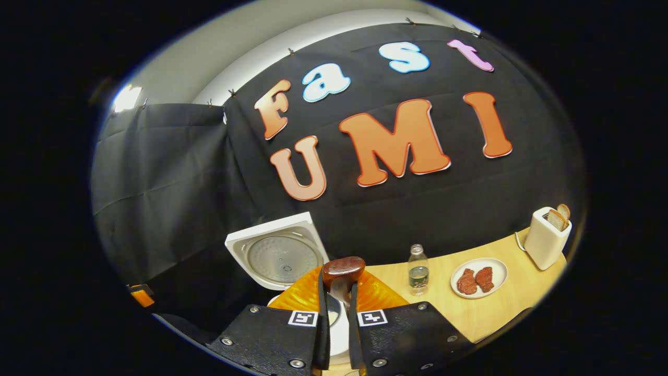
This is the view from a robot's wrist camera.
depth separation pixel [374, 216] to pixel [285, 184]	14.8 cm.
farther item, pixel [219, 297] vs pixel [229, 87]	Pixel [229, 87].
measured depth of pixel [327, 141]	66.6 cm.
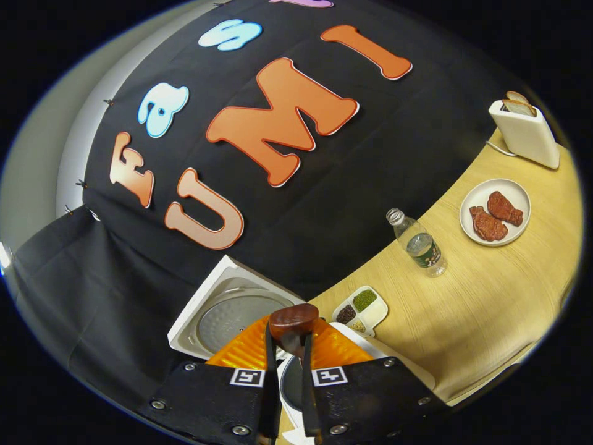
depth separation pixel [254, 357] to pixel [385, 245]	59.6 cm.
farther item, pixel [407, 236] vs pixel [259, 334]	Pixel [407, 236].
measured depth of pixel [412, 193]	56.8 cm.
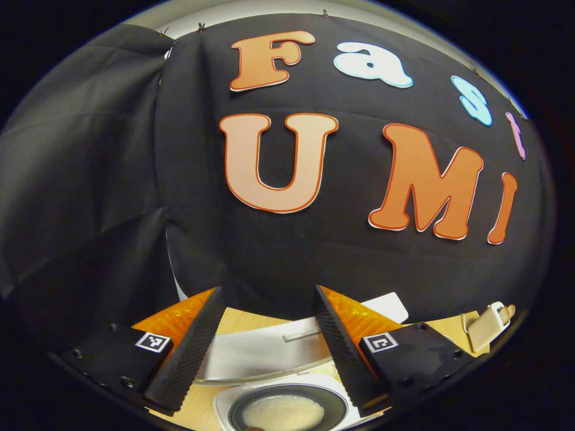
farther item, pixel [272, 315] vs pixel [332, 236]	Pixel [272, 315].
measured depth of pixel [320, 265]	47.5 cm.
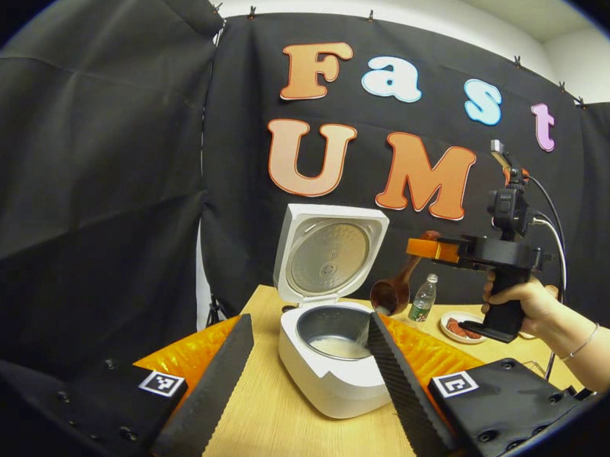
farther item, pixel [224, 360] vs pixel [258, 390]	Pixel [258, 390].
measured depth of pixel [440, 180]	75.8 cm.
